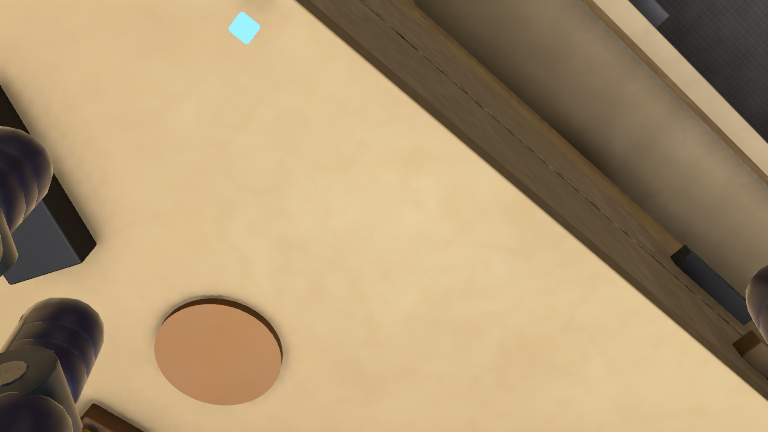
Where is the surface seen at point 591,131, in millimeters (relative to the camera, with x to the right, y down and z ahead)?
(322, -131, 1037)

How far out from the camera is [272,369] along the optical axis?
53.2cm

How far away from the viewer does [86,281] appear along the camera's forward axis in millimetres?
507

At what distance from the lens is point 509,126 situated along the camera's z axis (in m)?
0.704

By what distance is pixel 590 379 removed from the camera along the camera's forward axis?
0.540 meters

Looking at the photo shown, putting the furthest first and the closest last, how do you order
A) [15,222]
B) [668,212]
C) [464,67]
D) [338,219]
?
[668,212] → [464,67] → [338,219] → [15,222]

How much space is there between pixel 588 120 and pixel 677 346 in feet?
1.869

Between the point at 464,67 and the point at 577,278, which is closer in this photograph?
the point at 577,278

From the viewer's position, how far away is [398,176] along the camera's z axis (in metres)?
0.463

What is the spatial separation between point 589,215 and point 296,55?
35.5 cm

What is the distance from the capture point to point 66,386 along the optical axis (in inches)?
5.63

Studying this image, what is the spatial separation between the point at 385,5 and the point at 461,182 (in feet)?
1.058

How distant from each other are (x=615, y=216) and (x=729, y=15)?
69.4cm

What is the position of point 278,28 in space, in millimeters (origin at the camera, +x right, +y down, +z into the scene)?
(-66, -117, 419)

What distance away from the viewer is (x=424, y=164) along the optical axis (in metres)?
0.458

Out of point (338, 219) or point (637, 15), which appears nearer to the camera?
point (338, 219)

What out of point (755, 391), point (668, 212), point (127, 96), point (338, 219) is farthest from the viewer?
point (668, 212)

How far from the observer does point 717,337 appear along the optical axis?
0.657 meters

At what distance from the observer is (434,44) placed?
755mm

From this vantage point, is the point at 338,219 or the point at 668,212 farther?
the point at 668,212

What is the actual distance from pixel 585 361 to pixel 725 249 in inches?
28.62

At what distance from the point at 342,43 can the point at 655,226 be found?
78.0 centimetres

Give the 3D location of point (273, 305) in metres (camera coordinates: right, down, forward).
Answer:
(-0.085, 0.069, 0.514)
